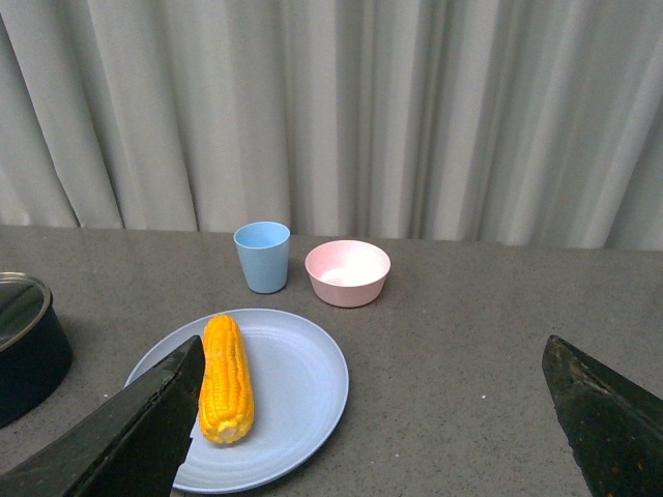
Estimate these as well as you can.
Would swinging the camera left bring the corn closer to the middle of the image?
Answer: Yes.
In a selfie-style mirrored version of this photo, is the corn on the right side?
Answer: Yes.
